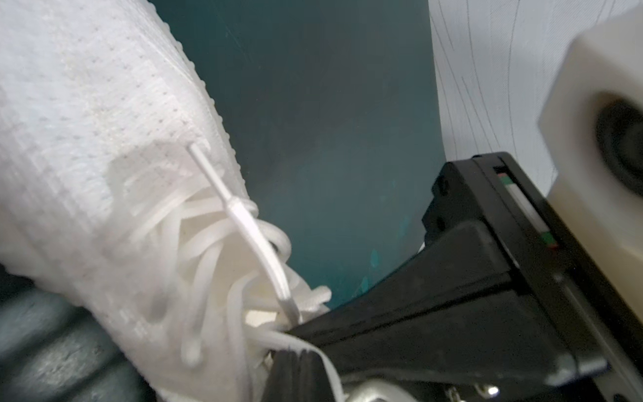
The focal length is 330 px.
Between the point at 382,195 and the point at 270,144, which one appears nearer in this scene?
the point at 270,144

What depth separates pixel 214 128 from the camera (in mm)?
125

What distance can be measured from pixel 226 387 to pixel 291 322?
1.07 inches

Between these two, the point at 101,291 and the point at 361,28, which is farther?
the point at 361,28

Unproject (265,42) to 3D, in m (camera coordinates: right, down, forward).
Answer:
(-0.035, -0.091, 0.197)

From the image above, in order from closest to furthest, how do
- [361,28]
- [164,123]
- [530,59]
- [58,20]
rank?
[58,20] < [164,123] < [361,28] < [530,59]

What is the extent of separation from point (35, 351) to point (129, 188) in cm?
6.9

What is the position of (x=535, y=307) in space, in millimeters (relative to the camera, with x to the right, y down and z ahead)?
(57, 26, 94)

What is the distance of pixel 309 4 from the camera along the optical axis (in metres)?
0.232

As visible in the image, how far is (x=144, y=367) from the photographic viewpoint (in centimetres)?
10.5

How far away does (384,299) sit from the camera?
0.335 ft

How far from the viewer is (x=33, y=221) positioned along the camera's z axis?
3.16 inches

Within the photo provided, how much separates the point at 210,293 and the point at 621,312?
11.5 centimetres

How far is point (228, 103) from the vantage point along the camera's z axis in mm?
174

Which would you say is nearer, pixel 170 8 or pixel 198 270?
pixel 198 270

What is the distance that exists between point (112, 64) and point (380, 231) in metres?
0.291

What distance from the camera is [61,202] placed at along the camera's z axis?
0.266ft

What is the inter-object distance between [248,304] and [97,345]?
0.226 feet

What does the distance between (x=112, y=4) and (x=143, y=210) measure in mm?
58

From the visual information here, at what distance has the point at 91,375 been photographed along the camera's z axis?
0.411 ft

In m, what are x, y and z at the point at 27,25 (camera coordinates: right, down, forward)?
(-0.072, -0.040, 0.074)

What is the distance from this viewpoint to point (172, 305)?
100mm

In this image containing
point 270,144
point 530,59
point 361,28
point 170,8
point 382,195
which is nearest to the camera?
point 170,8
